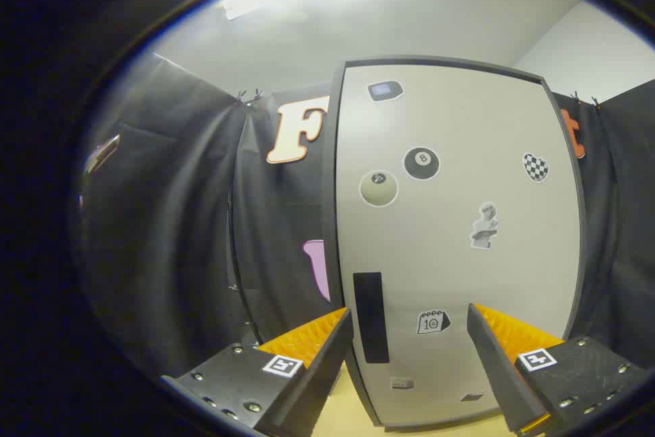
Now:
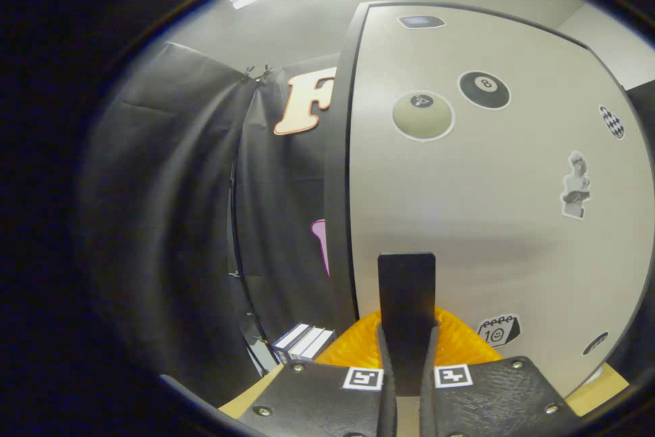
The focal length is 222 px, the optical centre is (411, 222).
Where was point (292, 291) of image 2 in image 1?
[287, 303]
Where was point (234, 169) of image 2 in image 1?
[231, 192]
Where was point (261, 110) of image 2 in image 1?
[253, 136]
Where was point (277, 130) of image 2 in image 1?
[269, 159]
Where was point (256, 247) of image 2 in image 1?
[253, 263]
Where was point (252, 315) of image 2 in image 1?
[250, 324]
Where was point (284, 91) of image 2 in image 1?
[275, 119]
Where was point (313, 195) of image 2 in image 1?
[303, 219]
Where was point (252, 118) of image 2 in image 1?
[245, 144]
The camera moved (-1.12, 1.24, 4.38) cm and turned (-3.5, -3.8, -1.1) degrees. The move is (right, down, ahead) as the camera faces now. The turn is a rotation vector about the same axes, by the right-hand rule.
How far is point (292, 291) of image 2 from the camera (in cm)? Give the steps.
In image 1: (287, 303)
Lens distortion: too large to triangulate
Estimated depth ≈ 26.8 cm
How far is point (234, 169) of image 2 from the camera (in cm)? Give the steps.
In image 1: (231, 192)
Lens distortion: too large to triangulate
Estimated depth ≈ 25.4 cm
